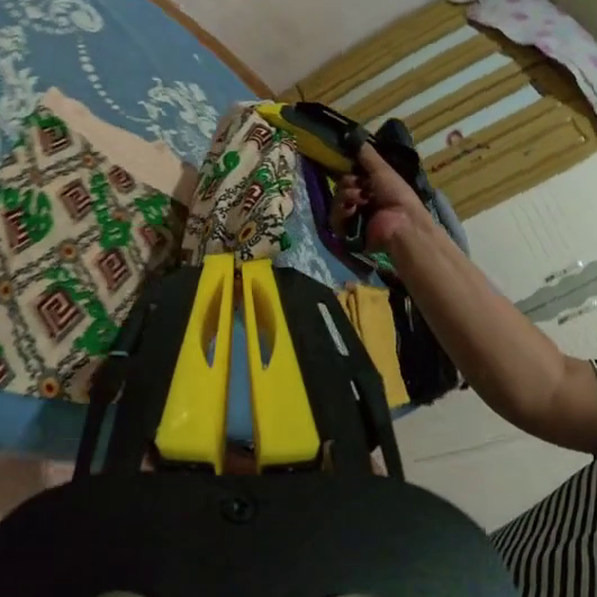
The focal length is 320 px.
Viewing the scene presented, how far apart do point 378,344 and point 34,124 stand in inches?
50.91

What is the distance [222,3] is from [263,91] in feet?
4.148

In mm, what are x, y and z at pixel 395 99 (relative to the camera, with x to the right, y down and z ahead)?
(1106, -2033, 2870)

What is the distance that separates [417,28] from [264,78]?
6.569 feet

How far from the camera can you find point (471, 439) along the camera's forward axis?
2.027 m

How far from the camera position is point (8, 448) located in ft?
0.830

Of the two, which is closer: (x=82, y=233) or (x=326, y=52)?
(x=82, y=233)

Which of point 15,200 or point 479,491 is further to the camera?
point 479,491

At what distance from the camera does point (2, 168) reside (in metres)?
0.298

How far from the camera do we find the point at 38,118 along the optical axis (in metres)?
0.350

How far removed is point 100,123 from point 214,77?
734 millimetres

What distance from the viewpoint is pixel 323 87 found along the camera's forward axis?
333.5 cm

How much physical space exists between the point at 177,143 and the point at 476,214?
7.982 ft

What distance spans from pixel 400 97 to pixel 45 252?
3533mm

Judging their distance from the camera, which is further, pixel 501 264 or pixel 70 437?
pixel 501 264

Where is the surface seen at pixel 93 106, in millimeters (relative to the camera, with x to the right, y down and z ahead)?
(-417, -404, 486)

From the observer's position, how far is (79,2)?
1.557 feet

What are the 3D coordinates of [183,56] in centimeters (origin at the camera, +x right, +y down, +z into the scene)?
(-37.1, -85.2, 85.1)

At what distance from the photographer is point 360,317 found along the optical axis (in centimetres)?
119.7

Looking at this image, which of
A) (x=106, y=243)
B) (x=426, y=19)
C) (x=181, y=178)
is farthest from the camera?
(x=426, y=19)

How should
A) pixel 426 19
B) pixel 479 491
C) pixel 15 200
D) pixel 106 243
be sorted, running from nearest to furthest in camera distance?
pixel 15 200 < pixel 106 243 < pixel 479 491 < pixel 426 19

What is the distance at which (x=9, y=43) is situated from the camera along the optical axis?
0.303 meters

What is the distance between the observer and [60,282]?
0.352 meters
